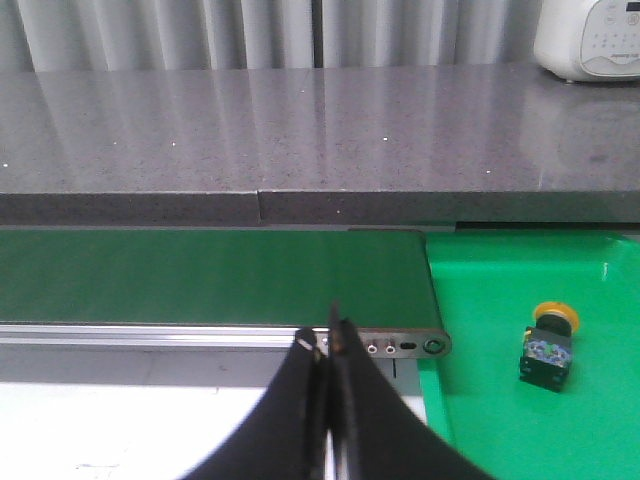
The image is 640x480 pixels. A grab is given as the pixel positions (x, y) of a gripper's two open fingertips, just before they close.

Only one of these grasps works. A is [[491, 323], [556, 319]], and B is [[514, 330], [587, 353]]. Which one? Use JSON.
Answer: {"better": "B", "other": "slips"}

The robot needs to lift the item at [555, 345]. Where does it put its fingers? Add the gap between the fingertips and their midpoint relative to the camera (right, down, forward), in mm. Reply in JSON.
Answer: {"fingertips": [[509, 342], [581, 365]], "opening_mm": 58, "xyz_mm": [201, 110, 438]}

